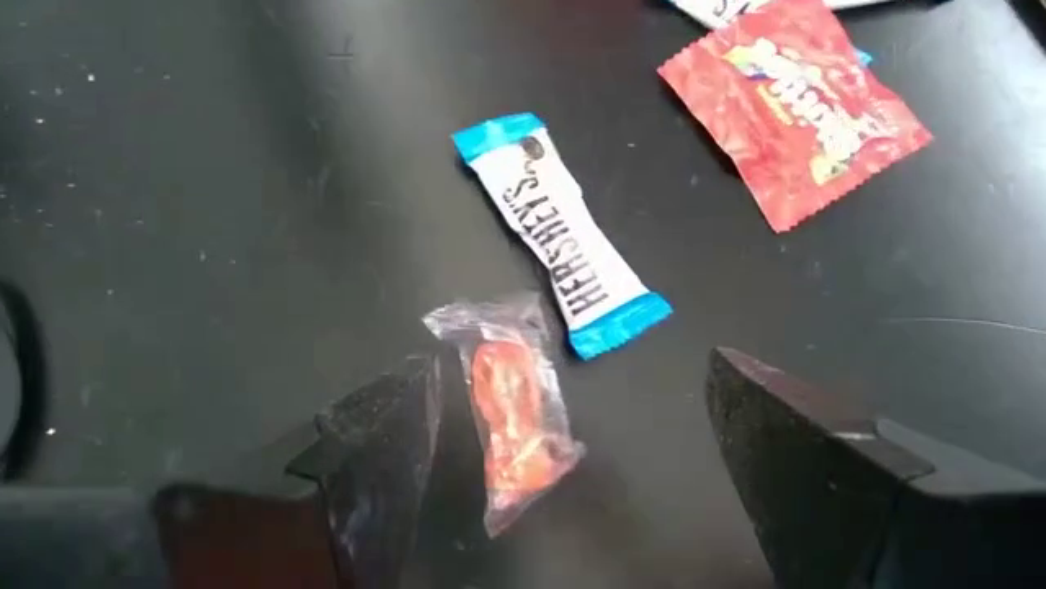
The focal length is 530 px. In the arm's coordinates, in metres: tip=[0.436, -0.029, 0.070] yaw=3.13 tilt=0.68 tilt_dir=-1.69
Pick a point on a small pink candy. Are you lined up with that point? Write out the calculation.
Small pink candy: pixel (515, 408)
Spot straight below the gripper: (537, 412)
Gap right in the picture ≈ -0.007 m
Gap up in the picture ≈ 0.002 m
Picture right, in the arm's axes = (cos(yaw), sin(yaw)) = (cos(3.13), sin(3.13)) = (-1.000, 0.012)
Picture up, in the arm's axes = (-sin(yaw), cos(yaw)) = (-0.012, -1.000)
Move = gap right × picture right + gap up × picture up = -0.007 × (-1.000, 0.012) + 0.002 × (-0.012, -1.000) = (0.007, -0.002) m
New position = tip + move = (0.436, -0.029) + (0.007, -0.002) = (0.443, -0.031) m
Length of the move = √(0.007² + (-0.002)²) = 0.007 m
Lined up (within 0.02 m)? 0.007 < 0.02, so yes
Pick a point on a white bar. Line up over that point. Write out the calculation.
White bar: pixel (563, 238)
Spot straight below the gripper: (537, 412)
Gap right in the picture ≈ 0.008 m
Gap up in the picture ≈ 0.058 m
Picture right, in the arm's axes = (cos(yaw), sin(yaw)) = (cos(3.13), sin(3.13)) = (-1.000, 0.012)
Picture up, in the arm's axes = (-sin(yaw), cos(yaw)) = (-0.012, -1.000)
Move = gap right × picture right + gap up × picture up = 0.008 × (-1.000, 0.012) + 0.058 × (-0.012, -1.000) = (-0.009, -0.058) m
New position = tip + move = (0.436, -0.029) + (-0.009, -0.058) = (0.427, -0.087) m
Length of the move = √((-0.009)² + (-0.058)²) = 0.059 m
Lined up before the move (within 0.02 m)? 0.059 ≥ 0.02, so no
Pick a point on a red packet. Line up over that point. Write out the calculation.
Red packet: pixel (798, 100)
Spot straight below the gripper: (537, 412)
Gap right in the picture ≈ 0.105 m
Gap up in the picture ≈ 0.121 m
Picture right, in the arm's axes = (cos(yaw), sin(yaw)) = (cos(3.13), sin(3.13)) = (-1.000, 0.012)
Picture up, in the arm's axes = (-sin(yaw), cos(yaw)) = (-0.012, -1.000)
Move = gap right × picture right + gap up × picture up = 0.105 × (-1.000, 0.012) + 0.121 × (-0.012, -1.000) = (-0.106, -0.120) m
New position = tip + move = (0.436, -0.029) + (-0.106, -0.120) = (0.330, -0.149) m
Length of the move = √((-0.106)² + (-0.120)²) = 0.160 m
Lined up before the move (within 0.02 m)? 0.160 ≥ 0.02, so no
